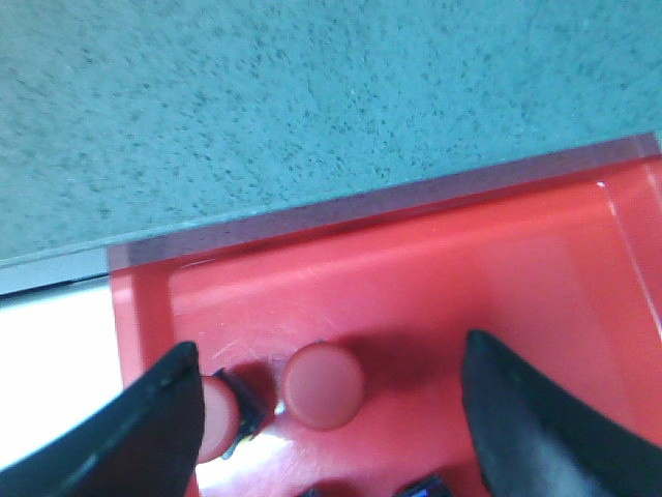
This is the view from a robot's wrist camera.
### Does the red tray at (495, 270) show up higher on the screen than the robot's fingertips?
yes

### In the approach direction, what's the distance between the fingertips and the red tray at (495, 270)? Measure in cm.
18.8 cm

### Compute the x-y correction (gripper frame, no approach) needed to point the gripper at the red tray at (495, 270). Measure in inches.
3.9 in right, then 2.3 in down

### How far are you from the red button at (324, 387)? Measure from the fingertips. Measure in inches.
4.5 in

